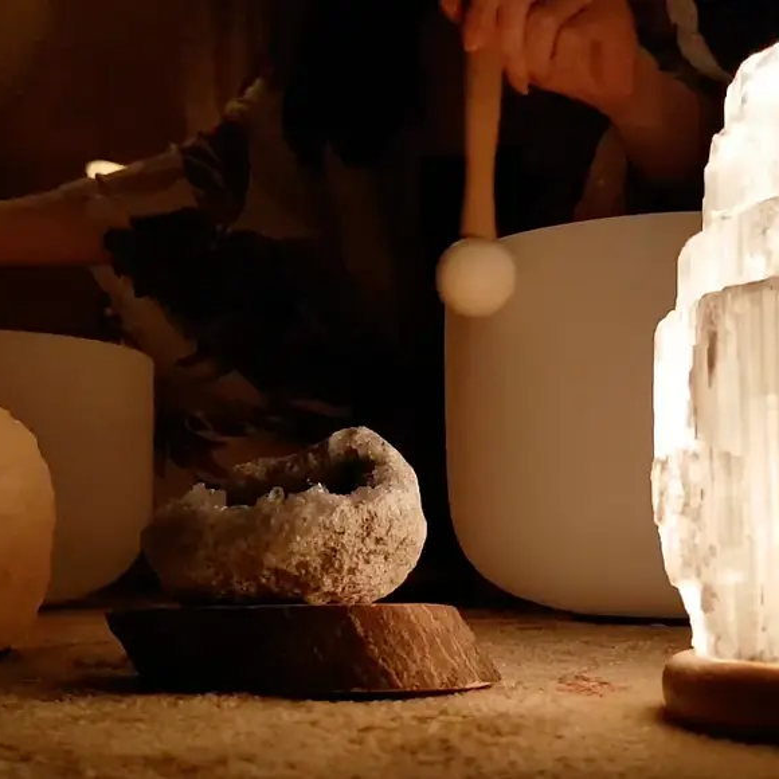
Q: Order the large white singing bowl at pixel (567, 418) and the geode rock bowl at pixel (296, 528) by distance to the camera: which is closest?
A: The geode rock bowl.
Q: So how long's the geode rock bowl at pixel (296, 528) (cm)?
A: 12.8 cm.
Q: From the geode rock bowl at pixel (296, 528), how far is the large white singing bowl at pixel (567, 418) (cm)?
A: 28.8 cm.
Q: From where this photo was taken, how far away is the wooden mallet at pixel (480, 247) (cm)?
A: 108.4 cm.
